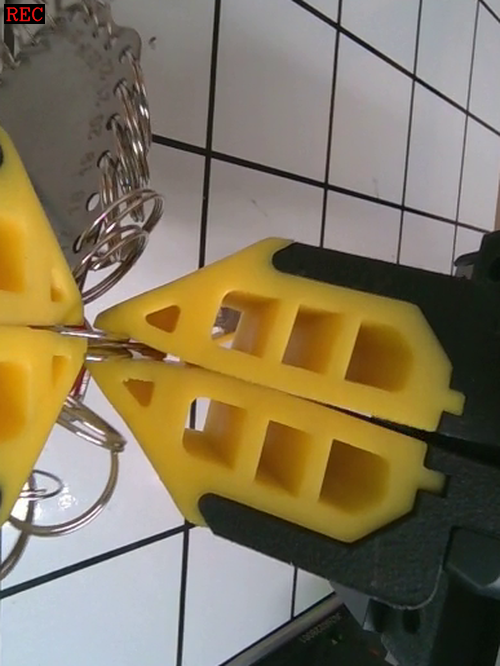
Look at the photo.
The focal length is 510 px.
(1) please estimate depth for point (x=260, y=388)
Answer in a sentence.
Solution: Point (x=260, y=388) lies at roughly 90 mm from the camera.
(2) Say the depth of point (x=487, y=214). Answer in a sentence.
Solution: The camera is separated from point (x=487, y=214) by 521 mm.
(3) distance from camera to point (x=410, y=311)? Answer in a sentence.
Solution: Point (x=410, y=311) sits 88 mm from the camera.
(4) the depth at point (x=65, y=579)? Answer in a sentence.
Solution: Seen from the camera, point (x=65, y=579) lies at a depth of 234 mm.
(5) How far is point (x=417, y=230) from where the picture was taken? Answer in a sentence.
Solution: The depth at point (x=417, y=230) is 424 mm.
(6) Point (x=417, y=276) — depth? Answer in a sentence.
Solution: Looking through the camera, point (x=417, y=276) is about 88 mm away.
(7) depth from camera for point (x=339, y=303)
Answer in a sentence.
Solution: The image puts point (x=339, y=303) at a depth of 89 mm.
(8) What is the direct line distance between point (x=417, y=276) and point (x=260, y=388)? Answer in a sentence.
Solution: Going straight from point (x=417, y=276) to point (x=260, y=388) covers 33 mm.
